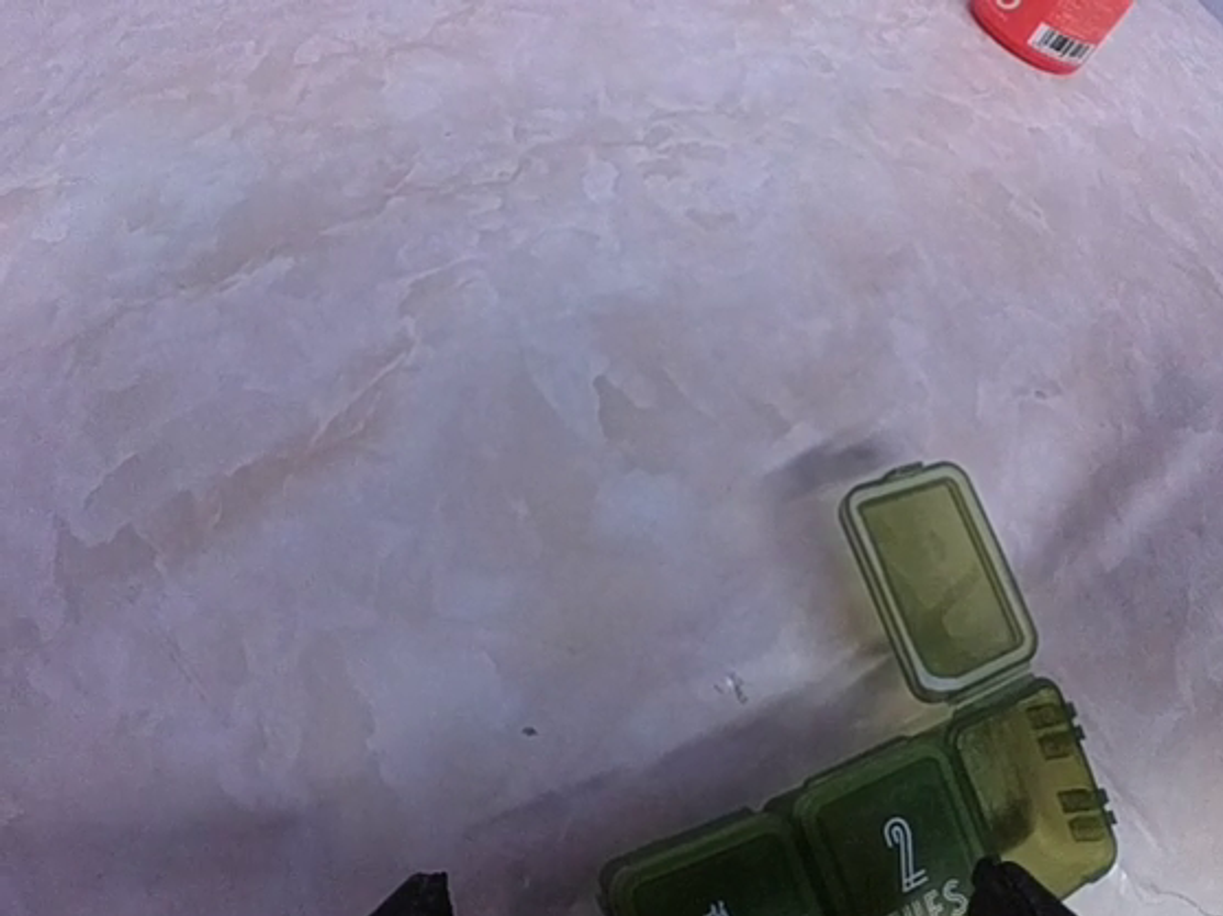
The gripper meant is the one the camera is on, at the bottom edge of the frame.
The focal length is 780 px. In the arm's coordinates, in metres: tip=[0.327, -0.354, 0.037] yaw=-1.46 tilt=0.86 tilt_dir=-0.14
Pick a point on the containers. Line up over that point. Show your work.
Containers: at (857, 890)
Where the gripper would land: (705, 908)
Offset right in the image ≈ 0.023 m
Offset up in the image ≈ 0.001 m
Image right, in the arm's axes = (cos(yaw), sin(yaw)) = (cos(-1.46), sin(-1.46)) = (0.111, -0.994)
Image up, in the arm's axes = (-sin(yaw), cos(yaw)) = (0.994, 0.111)
Move = offset right · image right + offset up · image up = 0.023 · (0.111, -0.994) + 0.001 · (0.994, 0.111) = (0.004, -0.023) m
Target = tip + move = (0.327, -0.354) + (0.004, -0.023) = (0.331, -0.377) m
Distance to move = √(0.004² + (-0.023)²) = 0.023 m
Lined up before the move (within 0.02 m)? 0.023 ≥ 0.02, so no
